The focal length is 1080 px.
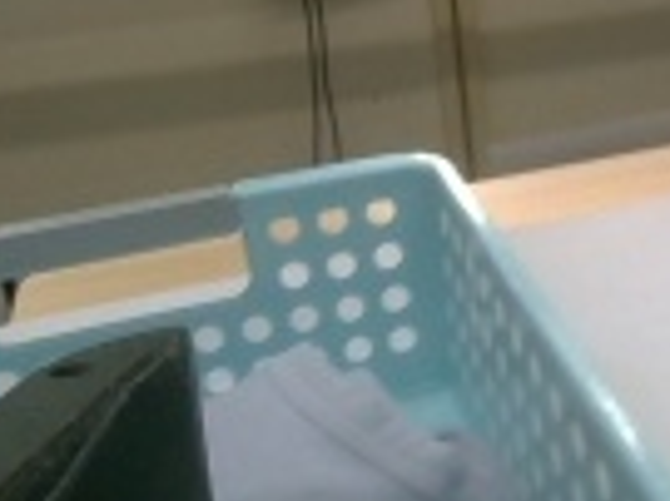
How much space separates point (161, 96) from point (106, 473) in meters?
1.431

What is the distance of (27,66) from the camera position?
1.440 meters

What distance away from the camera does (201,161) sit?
152.7cm

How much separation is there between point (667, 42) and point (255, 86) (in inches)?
24.65

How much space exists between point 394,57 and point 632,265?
3.738ft

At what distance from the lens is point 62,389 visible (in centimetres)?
8.8

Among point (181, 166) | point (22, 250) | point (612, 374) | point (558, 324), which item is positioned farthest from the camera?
point (181, 166)

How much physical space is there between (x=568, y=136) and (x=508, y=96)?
0.126 m

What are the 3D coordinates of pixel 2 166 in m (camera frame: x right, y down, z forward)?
(-0.400, -0.103, 1.481)

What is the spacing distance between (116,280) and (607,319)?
0.793 ft

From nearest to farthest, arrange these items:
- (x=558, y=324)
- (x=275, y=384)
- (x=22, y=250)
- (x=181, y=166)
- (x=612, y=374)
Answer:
1. (x=558, y=324)
2. (x=275, y=384)
3. (x=22, y=250)
4. (x=612, y=374)
5. (x=181, y=166)

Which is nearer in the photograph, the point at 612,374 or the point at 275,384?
the point at 275,384

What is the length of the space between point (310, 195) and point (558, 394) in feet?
0.423

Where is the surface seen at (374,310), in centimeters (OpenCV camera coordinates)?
(1.4, 2.0, 35.9)

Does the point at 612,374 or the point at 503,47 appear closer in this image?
the point at 612,374

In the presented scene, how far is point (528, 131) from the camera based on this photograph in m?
1.633

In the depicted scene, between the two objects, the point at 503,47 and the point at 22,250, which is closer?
the point at 22,250

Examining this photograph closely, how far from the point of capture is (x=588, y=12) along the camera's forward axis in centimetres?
157.2

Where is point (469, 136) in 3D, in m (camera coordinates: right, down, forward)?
(0.202, -0.170, 1.613)

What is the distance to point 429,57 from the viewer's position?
1548mm

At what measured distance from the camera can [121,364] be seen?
91 millimetres

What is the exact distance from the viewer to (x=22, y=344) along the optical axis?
0.351 metres

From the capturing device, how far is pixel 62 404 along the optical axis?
8.5 centimetres
